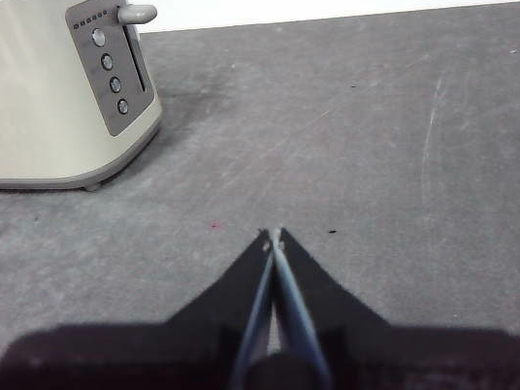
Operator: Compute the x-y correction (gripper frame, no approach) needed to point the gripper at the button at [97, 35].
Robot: It's 14.4 cm left and 3.4 cm up.
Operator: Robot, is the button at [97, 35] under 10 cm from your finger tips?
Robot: No
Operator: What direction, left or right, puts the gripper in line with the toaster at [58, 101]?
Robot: I'd say left.
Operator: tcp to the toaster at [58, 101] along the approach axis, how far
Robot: It's 22.7 cm.
